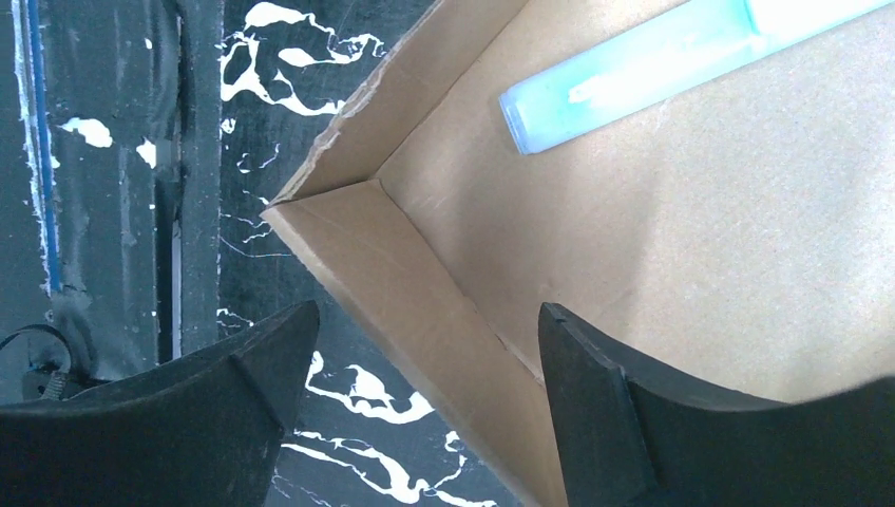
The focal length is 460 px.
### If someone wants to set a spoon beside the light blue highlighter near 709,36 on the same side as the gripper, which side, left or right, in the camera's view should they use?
left

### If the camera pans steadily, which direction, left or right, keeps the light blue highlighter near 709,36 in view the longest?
right

